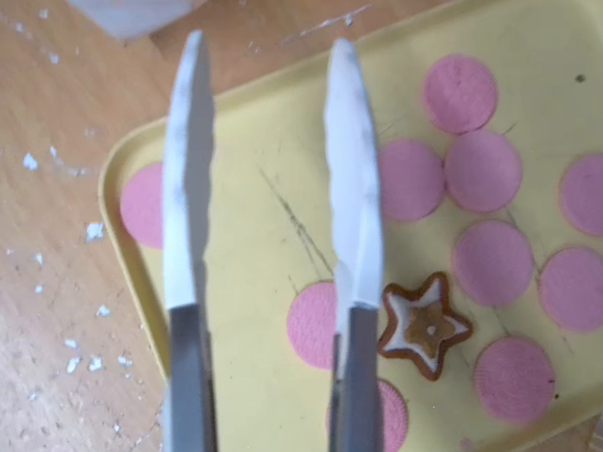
[INFO] the pink cookie near 491,251 width: 1.7 inches
[INFO] camera-to-star distance: 9.1 inches
